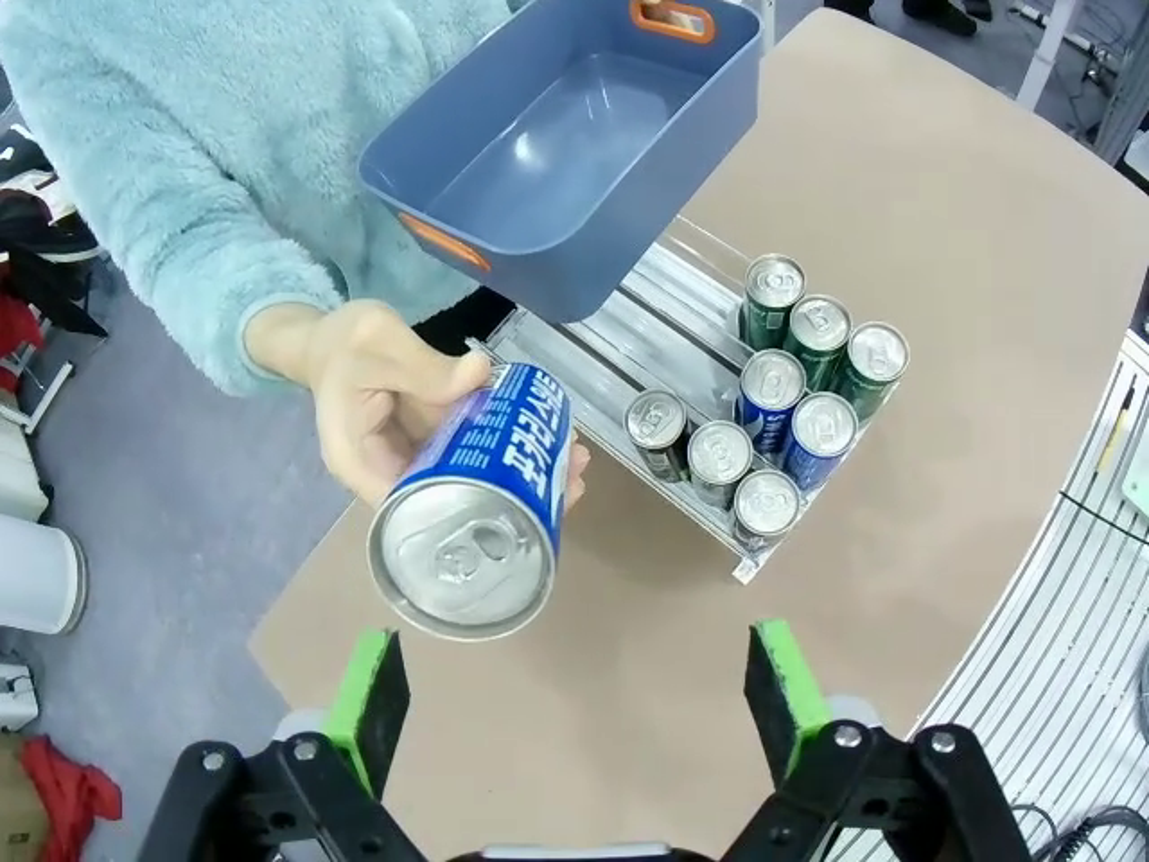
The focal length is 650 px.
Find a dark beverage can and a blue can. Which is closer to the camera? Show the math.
Dark beverage can: pixel (656, 413), depth ≈ 52.1 cm
Blue can: pixel (823, 426), depth ≈ 47.1 cm
Depths: 47.1 < 52.1
Closer to the camera: blue can
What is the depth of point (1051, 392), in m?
0.565
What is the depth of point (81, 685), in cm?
167.2
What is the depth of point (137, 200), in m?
0.390
